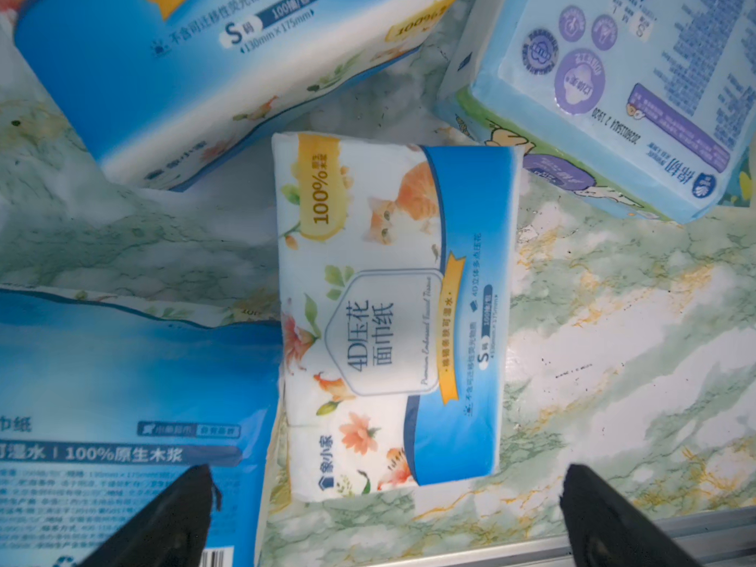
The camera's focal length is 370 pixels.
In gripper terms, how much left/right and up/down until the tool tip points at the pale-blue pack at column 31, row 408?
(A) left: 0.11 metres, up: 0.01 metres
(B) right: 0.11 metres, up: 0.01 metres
(A)

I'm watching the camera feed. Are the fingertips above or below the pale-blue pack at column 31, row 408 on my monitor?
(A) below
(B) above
(A)

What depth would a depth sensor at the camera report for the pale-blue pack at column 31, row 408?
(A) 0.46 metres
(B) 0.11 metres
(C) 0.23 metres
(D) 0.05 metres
(B)

